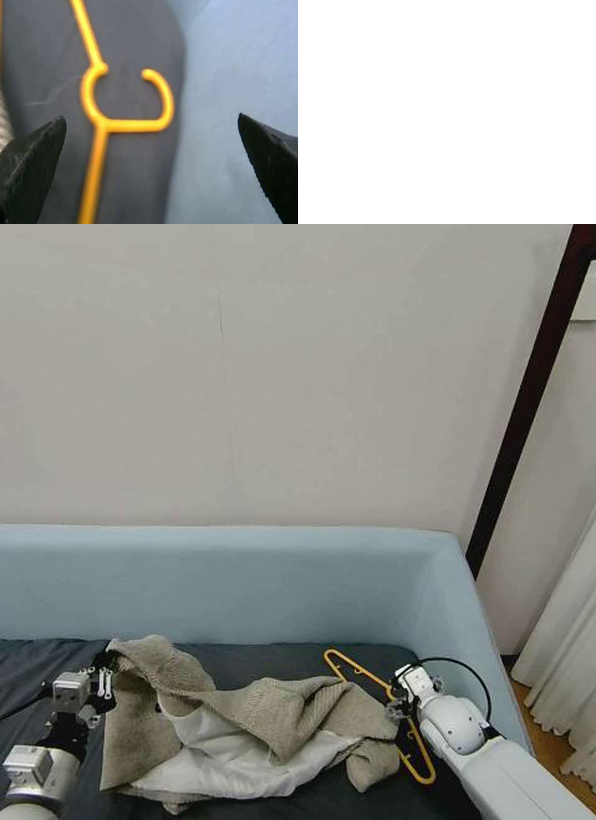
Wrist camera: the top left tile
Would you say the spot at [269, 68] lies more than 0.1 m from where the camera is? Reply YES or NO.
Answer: YES
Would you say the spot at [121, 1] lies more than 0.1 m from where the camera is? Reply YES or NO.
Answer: YES
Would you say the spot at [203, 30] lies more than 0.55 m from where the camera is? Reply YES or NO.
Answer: NO
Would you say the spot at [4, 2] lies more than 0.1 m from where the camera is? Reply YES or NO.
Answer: YES
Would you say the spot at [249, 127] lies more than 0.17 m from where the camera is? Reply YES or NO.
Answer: NO
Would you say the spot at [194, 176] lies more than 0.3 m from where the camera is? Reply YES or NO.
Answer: NO
